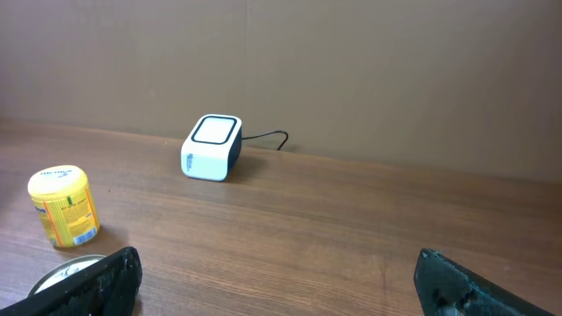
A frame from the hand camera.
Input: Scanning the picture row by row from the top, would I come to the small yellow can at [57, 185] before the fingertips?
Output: yes
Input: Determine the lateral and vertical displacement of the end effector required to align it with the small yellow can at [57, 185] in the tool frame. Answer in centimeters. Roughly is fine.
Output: left 26, then down 9
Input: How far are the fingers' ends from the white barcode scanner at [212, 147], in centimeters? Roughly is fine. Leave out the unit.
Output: 43
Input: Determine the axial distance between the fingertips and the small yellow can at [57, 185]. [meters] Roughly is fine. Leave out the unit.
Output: 0.21
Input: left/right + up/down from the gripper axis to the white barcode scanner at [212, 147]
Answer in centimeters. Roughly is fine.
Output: left 12, then down 12
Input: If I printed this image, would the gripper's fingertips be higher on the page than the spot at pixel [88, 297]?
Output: yes
